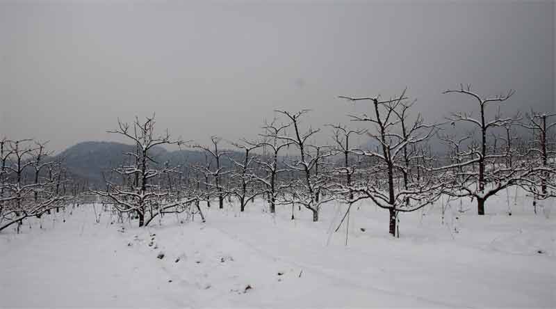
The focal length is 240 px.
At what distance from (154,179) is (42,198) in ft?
177

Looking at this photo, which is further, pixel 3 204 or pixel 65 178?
pixel 65 178

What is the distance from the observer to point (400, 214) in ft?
34.1

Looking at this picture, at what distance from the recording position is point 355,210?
12250 millimetres

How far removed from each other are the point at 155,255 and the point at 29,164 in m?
16.0

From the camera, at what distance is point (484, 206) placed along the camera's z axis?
10.6m

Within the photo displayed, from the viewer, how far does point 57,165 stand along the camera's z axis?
80.8 feet

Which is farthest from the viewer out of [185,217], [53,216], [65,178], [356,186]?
[65,178]

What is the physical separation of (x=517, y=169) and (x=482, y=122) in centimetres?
247

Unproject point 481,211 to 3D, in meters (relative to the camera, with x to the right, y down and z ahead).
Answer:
(7.67, 2.13, 8.95)

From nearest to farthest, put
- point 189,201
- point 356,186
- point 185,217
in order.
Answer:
point 356,186, point 189,201, point 185,217

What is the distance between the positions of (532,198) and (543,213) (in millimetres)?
3797

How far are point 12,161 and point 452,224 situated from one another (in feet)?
79.4

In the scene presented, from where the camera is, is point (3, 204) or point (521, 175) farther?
point (3, 204)

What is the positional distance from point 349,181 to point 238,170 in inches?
416

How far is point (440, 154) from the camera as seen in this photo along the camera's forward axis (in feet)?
205

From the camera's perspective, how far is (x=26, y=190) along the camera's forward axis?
13508mm

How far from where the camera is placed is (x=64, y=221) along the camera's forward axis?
48.7 ft

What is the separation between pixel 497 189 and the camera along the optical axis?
8.30m

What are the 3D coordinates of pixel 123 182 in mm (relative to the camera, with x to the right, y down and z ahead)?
(-17170, 3125, 26406)

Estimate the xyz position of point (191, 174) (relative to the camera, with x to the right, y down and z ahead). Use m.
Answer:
(-26.90, 6.16, 73.94)

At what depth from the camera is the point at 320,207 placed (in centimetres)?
1475

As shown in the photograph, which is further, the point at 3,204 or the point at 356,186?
the point at 3,204
